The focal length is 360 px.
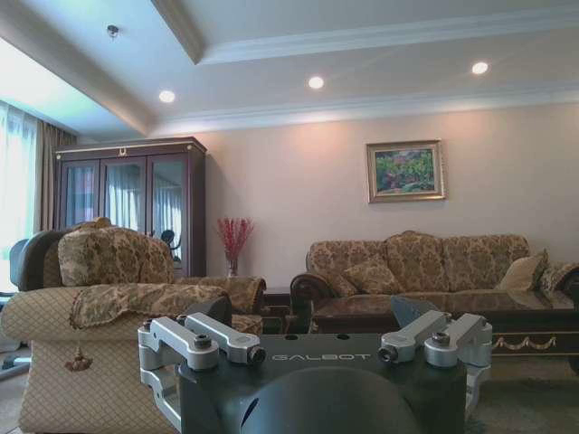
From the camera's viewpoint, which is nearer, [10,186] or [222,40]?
[222,40]

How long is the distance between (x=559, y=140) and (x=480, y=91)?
3.063 feet

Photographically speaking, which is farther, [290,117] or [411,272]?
[290,117]

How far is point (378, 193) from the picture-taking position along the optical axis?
3.777 meters

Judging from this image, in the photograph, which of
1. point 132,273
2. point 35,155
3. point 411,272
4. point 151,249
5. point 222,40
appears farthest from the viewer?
point 35,155

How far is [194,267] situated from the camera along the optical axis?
3618 millimetres

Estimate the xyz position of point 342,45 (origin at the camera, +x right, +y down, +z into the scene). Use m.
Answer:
(0.424, -1.460, 2.934)

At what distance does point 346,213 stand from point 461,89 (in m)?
1.790

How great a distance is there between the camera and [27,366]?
266.4cm

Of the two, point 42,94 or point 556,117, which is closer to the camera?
point 42,94

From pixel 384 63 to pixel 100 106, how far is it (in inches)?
104.86

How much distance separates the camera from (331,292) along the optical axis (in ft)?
9.461

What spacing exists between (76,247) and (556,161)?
4.270 meters

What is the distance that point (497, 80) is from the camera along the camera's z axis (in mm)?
3573

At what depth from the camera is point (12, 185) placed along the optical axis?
3474 mm

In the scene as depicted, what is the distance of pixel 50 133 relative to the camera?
382.4 cm

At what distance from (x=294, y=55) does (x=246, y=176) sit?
141.5cm

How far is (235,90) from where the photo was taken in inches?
141.95

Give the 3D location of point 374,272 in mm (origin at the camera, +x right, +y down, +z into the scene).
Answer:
(748, 452, 3185)

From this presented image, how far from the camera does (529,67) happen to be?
3.343m

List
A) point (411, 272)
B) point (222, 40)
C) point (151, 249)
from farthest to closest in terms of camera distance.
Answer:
point (411, 272) → point (222, 40) → point (151, 249)

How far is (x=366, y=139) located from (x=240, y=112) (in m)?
1.447

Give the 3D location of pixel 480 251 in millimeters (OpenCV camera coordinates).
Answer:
(1753, 276, 3281)
